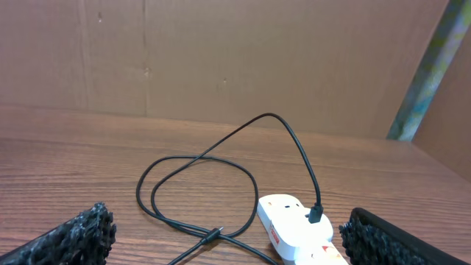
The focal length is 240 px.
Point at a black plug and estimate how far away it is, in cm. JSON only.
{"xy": [316, 209], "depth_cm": 26.6}
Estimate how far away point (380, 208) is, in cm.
39.0
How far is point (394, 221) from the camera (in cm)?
36.7
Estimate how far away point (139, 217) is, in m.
0.32
